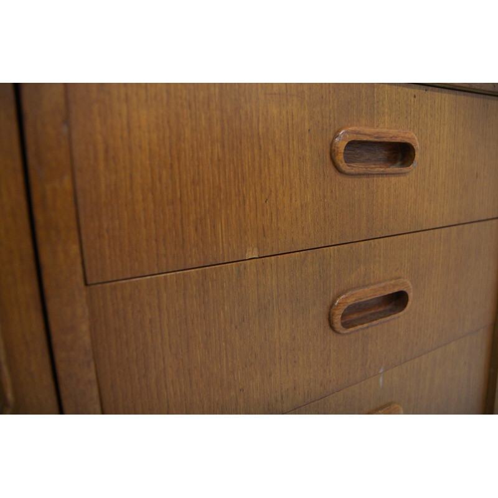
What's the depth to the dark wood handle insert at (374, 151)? 34.5 cm
